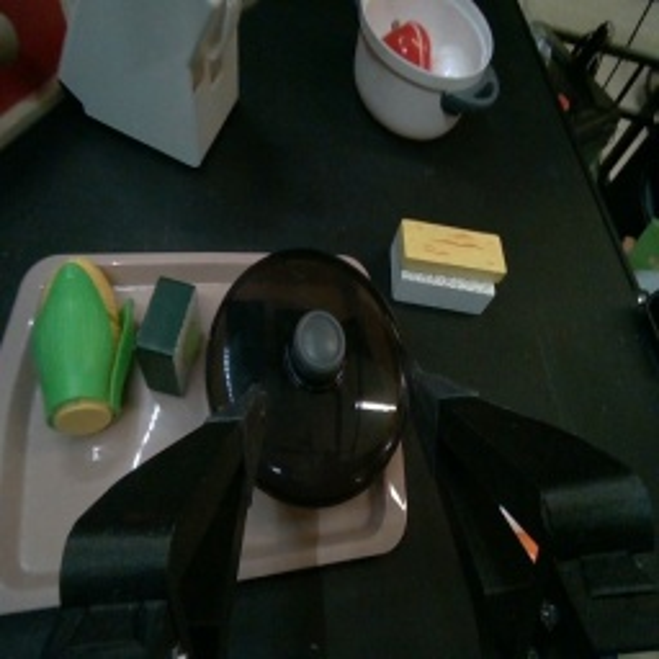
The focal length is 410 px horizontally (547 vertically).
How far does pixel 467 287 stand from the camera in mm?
313

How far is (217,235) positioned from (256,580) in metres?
0.195

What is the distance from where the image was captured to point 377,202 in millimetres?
368

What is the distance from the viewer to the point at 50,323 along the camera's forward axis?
0.725 feet

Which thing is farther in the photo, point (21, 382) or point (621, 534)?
point (21, 382)

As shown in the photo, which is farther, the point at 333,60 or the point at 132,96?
the point at 333,60

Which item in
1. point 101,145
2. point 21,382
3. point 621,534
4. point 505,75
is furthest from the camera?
point 505,75

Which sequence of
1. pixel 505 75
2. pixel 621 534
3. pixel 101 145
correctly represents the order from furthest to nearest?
1. pixel 505 75
2. pixel 101 145
3. pixel 621 534

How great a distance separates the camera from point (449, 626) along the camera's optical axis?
9.37 inches

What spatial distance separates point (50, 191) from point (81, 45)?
8.6cm

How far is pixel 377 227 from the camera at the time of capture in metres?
0.355

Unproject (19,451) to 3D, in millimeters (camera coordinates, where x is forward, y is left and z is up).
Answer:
(224, 175, -50)

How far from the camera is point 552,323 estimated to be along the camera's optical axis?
34.9cm

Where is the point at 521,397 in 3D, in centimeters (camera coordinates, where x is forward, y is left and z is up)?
(31.2, -14.8, -3.8)

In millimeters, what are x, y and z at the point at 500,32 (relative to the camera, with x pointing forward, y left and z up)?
(521, -222, 294)

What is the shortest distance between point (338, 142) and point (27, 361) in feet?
0.933

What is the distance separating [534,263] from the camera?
37.2 cm

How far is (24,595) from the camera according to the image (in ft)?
0.635

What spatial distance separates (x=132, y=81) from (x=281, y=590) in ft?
0.950

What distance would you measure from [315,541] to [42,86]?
13.13 inches

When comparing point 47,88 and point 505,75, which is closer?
point 47,88

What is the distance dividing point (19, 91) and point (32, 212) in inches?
2.80

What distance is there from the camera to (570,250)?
1.272 ft
